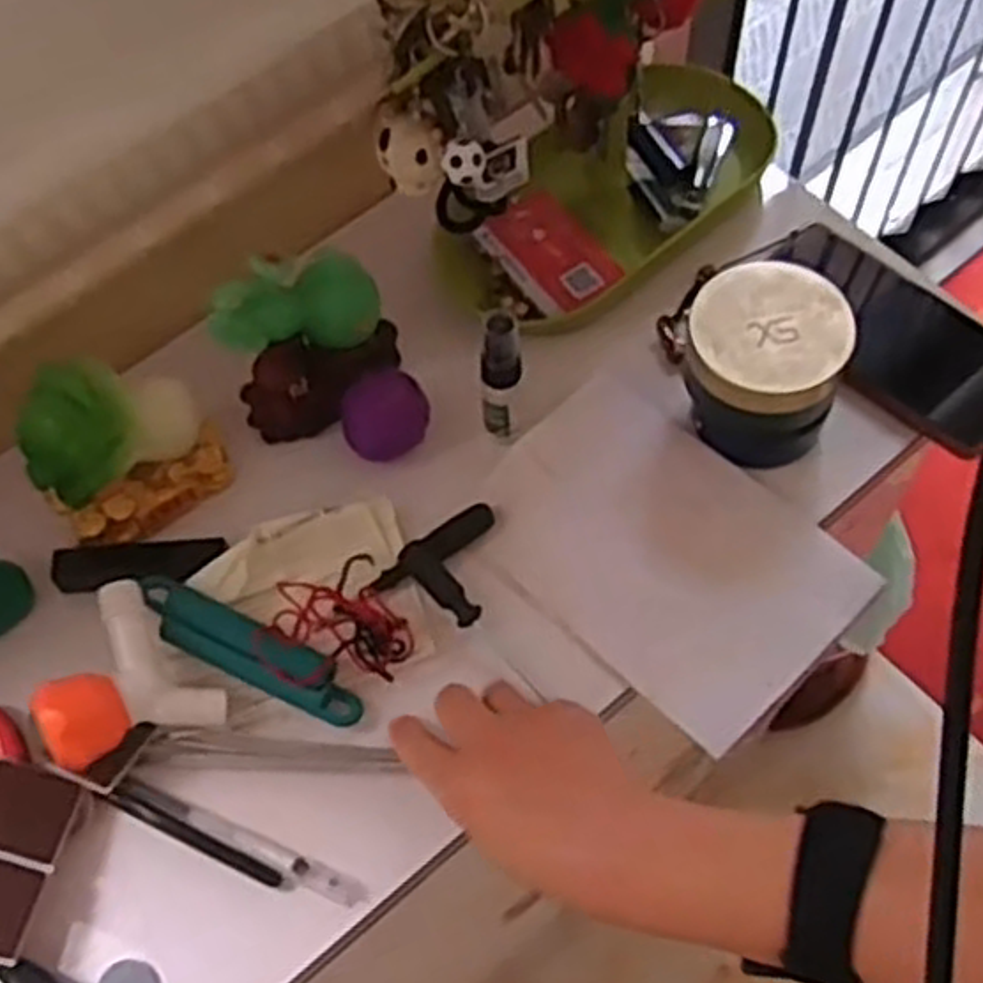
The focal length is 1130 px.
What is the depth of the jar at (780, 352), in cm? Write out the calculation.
Opposite edges: (768, 261), (768, 469)
Actual size ≈ 10.7 cm
Size in the image = 469 − 261 = 208 px
Depth = focal length × actual size ÷ size in the image = 1130 × 10.7 ÷ 208 = 58.1 cm
